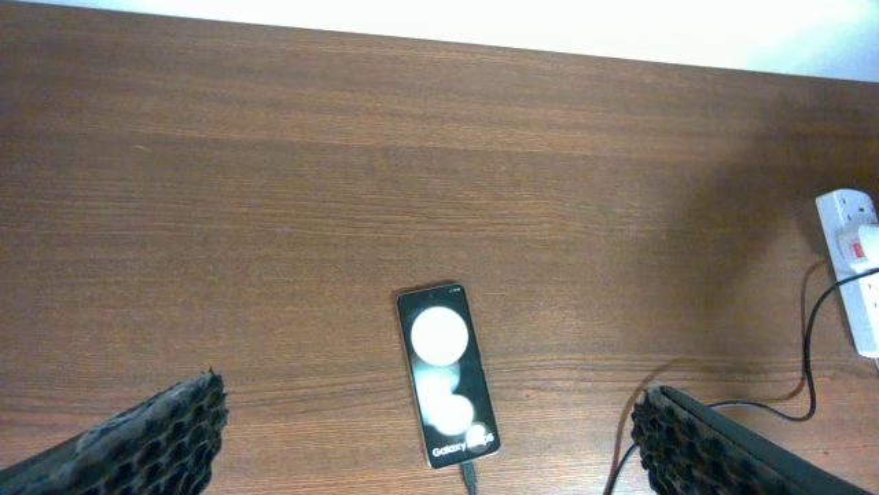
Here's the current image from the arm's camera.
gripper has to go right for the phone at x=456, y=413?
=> Yes
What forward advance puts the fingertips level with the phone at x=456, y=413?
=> 9.5 in
